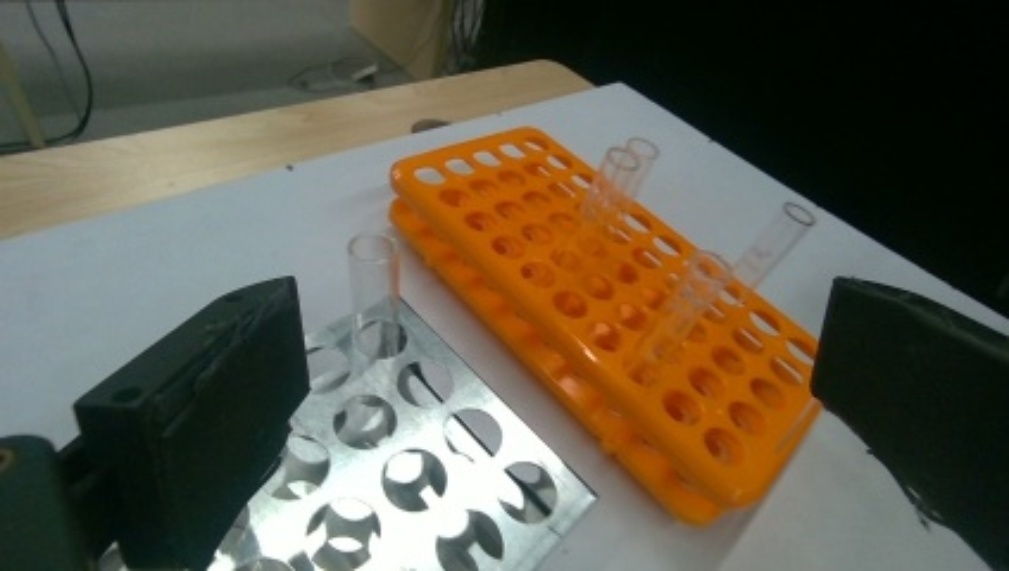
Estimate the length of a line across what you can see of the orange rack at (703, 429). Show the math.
Real span ~ 24.0 cm
Opposite edges: (460, 145), (782, 466)
Span in pixels = sqrt((782 - 460)**2 + (466 - 145)**2) = 455 px
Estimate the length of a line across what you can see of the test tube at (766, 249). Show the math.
Real span ~ 4.5 cm
Opposite edges: (738, 281), (804, 209)
Span in pixels = sqrt((804 - 738)**2 + (281 - 209)**2) = 98 px
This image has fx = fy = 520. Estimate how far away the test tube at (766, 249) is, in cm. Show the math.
Distance = focal length * real span / span in pixels = 520 * 4.5 / 98 = 23.9 cm
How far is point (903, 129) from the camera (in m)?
0.861
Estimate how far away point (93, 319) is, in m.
0.237
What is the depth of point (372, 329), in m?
0.177
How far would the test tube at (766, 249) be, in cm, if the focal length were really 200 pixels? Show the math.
Distance = focal length * real span / span in pixels = 200 * 4.5 / 98 = 9.2 cm
